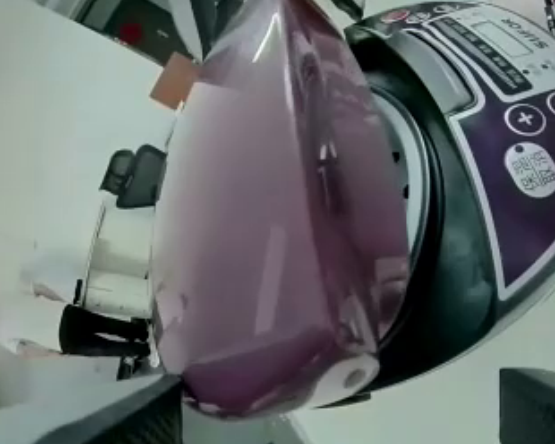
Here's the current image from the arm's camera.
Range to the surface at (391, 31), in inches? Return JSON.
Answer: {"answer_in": 5.4}
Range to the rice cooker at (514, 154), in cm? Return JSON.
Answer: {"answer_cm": 7.1}
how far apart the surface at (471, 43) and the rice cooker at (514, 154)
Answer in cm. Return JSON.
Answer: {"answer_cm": 7.2}
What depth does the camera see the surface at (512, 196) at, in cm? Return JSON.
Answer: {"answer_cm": 6.8}
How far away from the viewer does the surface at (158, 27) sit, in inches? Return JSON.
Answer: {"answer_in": 160.5}
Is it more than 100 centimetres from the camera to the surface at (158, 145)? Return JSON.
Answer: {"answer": true}
